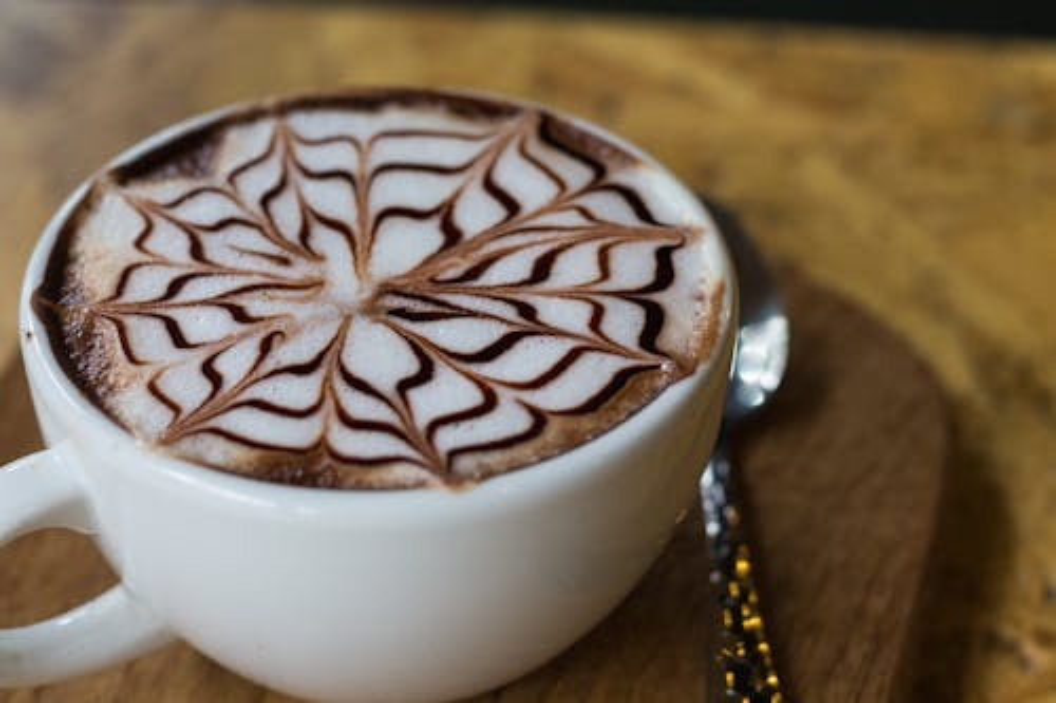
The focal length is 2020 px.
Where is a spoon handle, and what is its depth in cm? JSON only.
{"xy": [733, 596], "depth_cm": 32.4}
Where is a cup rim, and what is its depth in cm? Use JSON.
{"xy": [425, 492], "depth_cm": 26.6}
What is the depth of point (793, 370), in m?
0.376
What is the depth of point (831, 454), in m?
0.356
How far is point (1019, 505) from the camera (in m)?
0.363
